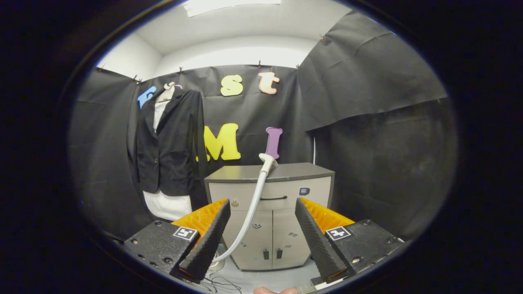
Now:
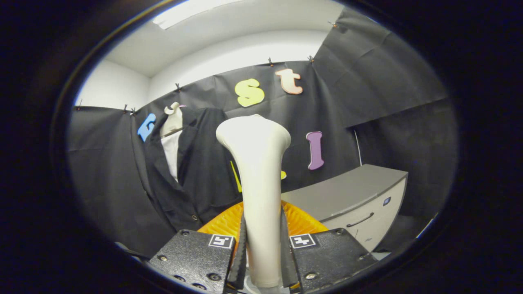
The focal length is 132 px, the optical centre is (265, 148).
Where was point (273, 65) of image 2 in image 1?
[260, 67]
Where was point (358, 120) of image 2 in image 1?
[314, 124]
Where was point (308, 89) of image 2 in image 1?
[282, 92]
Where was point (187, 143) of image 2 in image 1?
[170, 107]
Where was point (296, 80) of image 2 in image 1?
[274, 82]
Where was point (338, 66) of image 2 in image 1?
[312, 76]
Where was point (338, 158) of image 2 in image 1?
[293, 156]
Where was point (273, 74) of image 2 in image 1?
[257, 74]
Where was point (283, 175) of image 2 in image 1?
[238, 156]
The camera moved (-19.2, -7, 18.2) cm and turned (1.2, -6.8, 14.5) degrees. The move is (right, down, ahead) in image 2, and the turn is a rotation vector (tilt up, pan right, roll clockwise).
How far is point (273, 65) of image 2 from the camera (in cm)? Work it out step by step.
In image 1: (260, 67)
Lens distortion: too large to triangulate
Depth by eye ≈ 85.2 cm
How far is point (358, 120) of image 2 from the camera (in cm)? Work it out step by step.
In image 1: (314, 124)
Lens distortion: too large to triangulate
Depth by eye ≈ 64.5 cm
